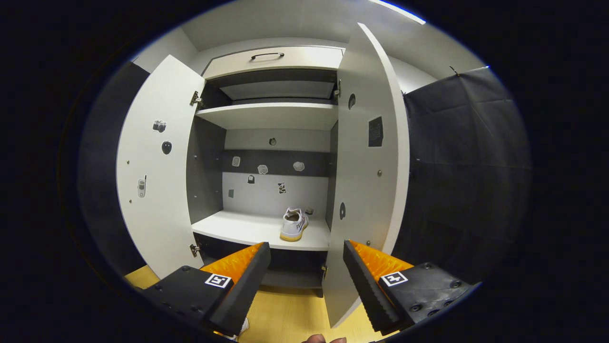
What is the depth value of point (393, 242)? Tell me briefly.
=> Roughly 5.1 inches from the viewpoint.
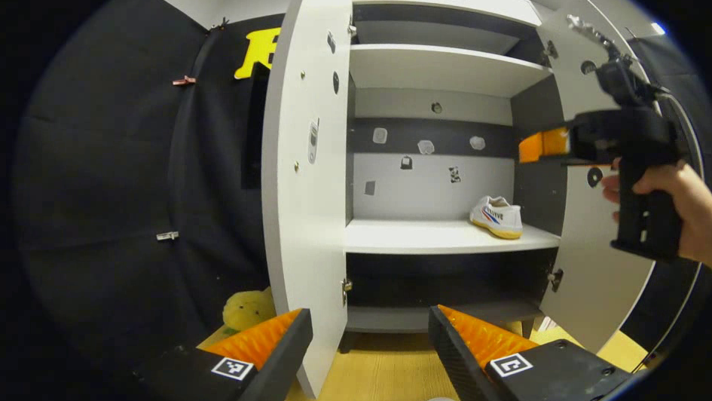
What is the depth value of point (279, 258)? Tell me briefly.
=> Roughly 7.1 inches from the viewpoint.
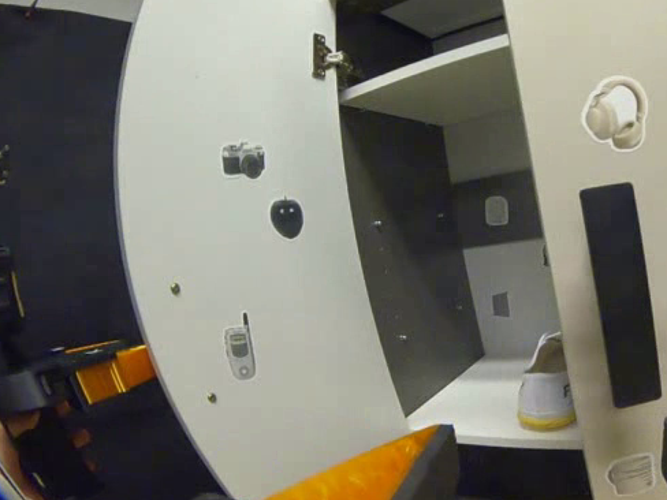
What is the depth value of point (506, 141)? Tell me briefly.
=> Roughly 24.8 inches from the viewpoint.
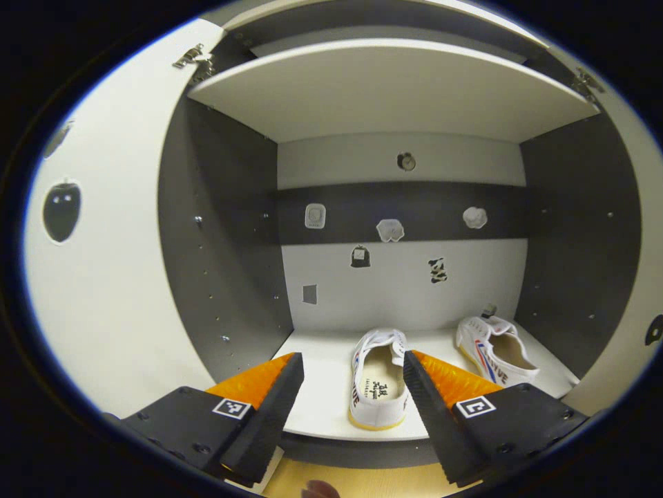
What is the depth value of point (217, 369)? Tell me briefly.
=> Roughly 7.8 inches from the viewpoint.
